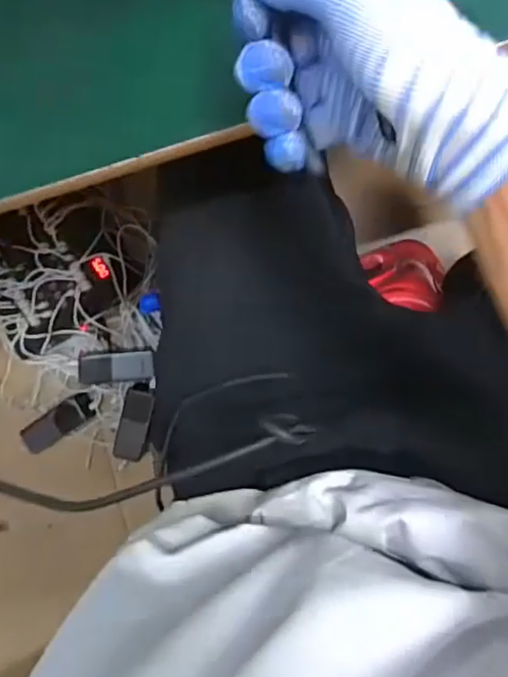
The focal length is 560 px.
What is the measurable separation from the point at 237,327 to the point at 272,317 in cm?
3.0

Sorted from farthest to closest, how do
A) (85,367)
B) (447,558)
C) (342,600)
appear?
(85,367), (447,558), (342,600)

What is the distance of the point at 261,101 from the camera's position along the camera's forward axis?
0.778ft

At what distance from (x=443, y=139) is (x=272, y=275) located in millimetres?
274

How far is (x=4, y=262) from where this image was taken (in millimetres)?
1075

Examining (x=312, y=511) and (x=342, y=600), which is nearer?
(x=342, y=600)

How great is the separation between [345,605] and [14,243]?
3.133ft

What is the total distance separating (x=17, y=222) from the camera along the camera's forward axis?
3.499ft

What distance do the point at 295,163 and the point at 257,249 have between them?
22.0 centimetres

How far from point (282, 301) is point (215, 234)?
78 mm

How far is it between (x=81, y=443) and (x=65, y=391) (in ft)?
0.35

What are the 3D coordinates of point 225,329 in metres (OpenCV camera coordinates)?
(-0.021, -0.013, 0.473)

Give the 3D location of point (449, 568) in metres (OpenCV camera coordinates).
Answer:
(0.135, 0.150, 0.406)

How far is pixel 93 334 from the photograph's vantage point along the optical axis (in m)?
1.14

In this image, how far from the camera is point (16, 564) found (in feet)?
4.20

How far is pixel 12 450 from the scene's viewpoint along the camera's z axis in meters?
1.20

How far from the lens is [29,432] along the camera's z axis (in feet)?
3.88

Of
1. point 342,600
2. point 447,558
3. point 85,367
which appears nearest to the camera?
point 342,600

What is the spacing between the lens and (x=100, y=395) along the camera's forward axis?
1.17 m

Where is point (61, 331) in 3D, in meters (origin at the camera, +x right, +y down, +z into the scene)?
(-0.344, -0.028, 1.078)

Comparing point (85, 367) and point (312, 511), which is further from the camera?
point (85, 367)

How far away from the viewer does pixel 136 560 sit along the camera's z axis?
365 mm
